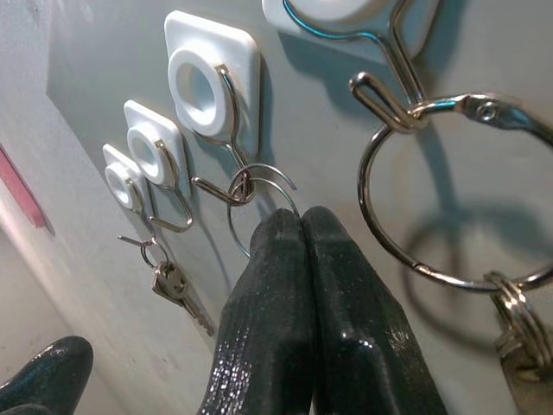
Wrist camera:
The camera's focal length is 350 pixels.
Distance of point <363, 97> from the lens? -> 6.4 cm.
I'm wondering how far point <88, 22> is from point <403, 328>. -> 17.2 cm.
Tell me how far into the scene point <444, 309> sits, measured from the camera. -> 9.3 cm.
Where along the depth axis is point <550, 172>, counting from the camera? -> 6.2 cm.
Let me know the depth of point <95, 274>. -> 45.8 cm.
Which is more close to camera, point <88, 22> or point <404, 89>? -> Point <404, 89>.
